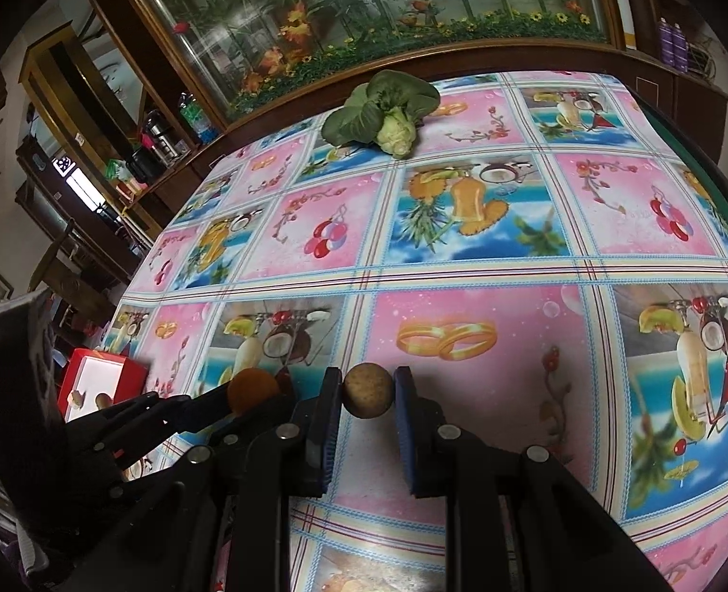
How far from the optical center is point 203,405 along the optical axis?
0.138 metres

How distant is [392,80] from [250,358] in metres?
0.293

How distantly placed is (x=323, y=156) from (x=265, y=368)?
0.286 metres

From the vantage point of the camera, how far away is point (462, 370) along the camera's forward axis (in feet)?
0.450

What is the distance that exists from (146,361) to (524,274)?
36.1 cm

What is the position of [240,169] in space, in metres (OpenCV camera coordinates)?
(-0.218, -0.224, 0.454)

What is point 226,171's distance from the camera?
487 mm

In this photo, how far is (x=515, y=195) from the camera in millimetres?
190

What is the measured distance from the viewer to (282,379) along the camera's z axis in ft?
0.571

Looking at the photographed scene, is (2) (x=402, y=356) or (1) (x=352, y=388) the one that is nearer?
(1) (x=352, y=388)

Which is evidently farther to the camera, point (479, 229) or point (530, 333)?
point (479, 229)

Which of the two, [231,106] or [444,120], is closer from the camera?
[444,120]

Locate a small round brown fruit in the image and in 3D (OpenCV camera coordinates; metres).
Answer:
(369, 391), at (0.002, 0.038, 0.114)

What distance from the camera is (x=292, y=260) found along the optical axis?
24.1cm

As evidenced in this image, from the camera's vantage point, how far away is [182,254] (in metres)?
0.363

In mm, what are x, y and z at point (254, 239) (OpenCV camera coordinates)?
(-115, -60, 291)

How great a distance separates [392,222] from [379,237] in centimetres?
1.7

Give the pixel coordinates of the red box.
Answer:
(99, 376)

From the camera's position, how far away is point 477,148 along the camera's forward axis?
24.3 cm
